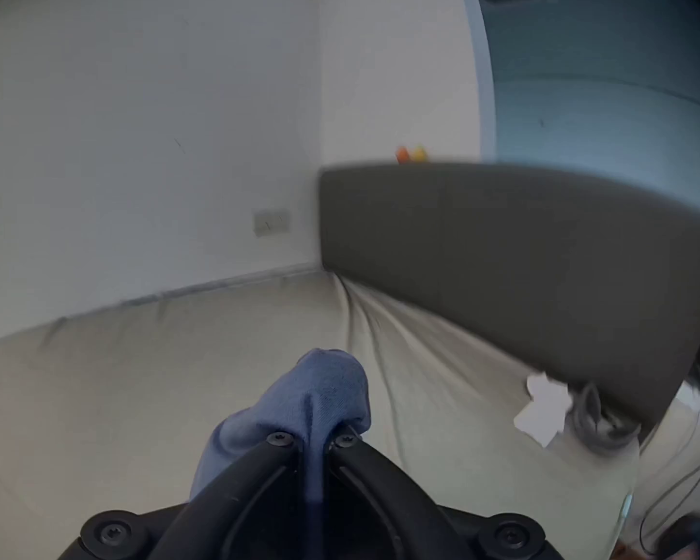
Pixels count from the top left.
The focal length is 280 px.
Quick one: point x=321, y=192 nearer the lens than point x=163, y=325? no
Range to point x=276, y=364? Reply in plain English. It's about 61.5cm away.
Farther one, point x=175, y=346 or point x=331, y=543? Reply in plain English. Point x=175, y=346 is farther.
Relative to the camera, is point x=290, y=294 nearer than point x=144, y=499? no
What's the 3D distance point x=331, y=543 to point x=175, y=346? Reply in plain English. Close to 75.2cm.
